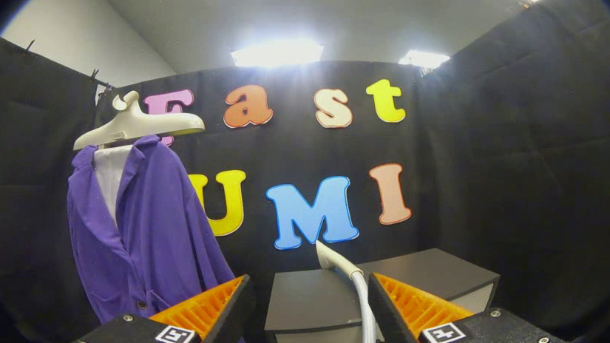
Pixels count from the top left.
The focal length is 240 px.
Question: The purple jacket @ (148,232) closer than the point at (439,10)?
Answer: yes

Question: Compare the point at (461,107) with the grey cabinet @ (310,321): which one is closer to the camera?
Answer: the grey cabinet @ (310,321)

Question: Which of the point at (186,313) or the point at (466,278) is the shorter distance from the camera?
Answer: the point at (186,313)

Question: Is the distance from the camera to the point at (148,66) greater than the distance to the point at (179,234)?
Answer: yes

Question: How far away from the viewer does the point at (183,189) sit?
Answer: 0.427 meters

